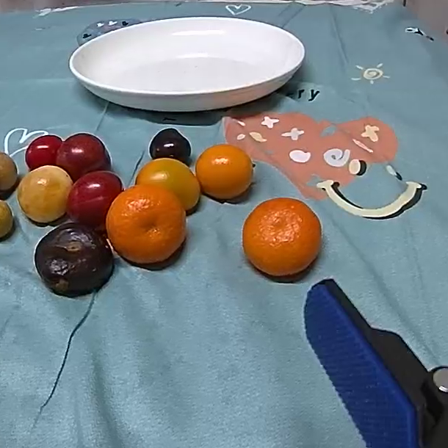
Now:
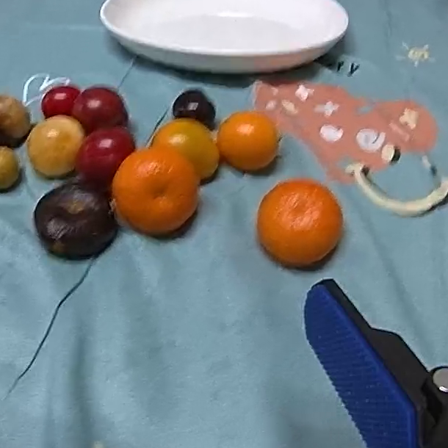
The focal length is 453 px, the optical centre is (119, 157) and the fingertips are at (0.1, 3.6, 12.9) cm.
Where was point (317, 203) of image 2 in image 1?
[296, 218]
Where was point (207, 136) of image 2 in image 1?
[186, 171]
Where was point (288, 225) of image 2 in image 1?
[272, 241]
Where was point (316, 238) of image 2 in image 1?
[299, 249]
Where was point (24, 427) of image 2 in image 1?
out of view
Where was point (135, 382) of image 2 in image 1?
[152, 397]
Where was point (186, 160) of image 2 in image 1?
[171, 194]
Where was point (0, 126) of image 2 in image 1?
out of view
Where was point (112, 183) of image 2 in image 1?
[105, 222]
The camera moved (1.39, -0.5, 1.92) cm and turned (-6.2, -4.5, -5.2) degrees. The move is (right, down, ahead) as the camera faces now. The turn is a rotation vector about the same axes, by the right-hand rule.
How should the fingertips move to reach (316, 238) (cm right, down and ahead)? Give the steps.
In image 1: (299, 249)
Lens distortion: too large to triangulate
Depth by eye ≈ 19.9 cm
Right of the camera ≈ 9.4 cm
Down from the camera ≈ 3.9 cm
From the fingertips = (right, down, depth) - fingertips = (9.4, 3.9, 19.9) - (0.1, 3.6, 12.9) = (9.3, 0.3, 7.0) cm
Between the fingers? no
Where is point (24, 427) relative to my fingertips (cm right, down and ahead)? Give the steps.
In image 1: out of view, so can't triangulate
Depth by eye ≈ 15.5 cm
Right of the camera ≈ -3.8 cm
Down from the camera ≈ 10.8 cm
From the fingertips = (right, down, depth) - fingertips = (-3.8, 10.8, 15.5) - (0.1, 3.6, 12.9) = (-3.9, 7.2, 2.6) cm
Between the fingers? no
